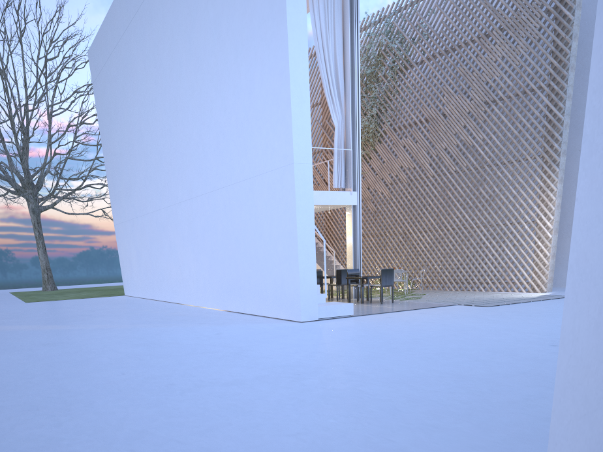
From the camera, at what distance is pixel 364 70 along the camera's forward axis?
400 inches

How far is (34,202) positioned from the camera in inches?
620

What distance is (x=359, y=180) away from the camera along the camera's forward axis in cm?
805

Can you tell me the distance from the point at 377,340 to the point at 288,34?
276 cm

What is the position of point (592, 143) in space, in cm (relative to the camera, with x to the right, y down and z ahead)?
(33, -8, 69)

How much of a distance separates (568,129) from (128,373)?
6.60 meters

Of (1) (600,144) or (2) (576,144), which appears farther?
(2) (576,144)

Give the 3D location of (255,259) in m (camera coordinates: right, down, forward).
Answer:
(-0.50, 0.35, 6.14)

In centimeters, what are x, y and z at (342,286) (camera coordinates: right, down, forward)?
(58, 80, 796)

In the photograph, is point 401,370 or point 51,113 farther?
point 51,113

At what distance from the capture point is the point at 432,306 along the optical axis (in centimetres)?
625

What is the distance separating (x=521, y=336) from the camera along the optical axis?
3.79m

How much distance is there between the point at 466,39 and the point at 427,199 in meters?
2.01

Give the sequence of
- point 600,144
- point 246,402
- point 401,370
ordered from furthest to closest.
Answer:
point 401,370 > point 246,402 > point 600,144

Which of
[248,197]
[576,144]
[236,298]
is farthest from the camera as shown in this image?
[576,144]

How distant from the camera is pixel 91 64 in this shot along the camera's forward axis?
39.3 feet

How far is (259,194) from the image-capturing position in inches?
236

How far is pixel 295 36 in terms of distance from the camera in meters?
5.45

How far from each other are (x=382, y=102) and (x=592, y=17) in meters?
3.01

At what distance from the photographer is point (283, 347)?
3.79 meters

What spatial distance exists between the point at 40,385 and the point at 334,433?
1886mm

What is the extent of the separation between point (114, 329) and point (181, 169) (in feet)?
10.00

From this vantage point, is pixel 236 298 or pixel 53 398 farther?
pixel 236 298
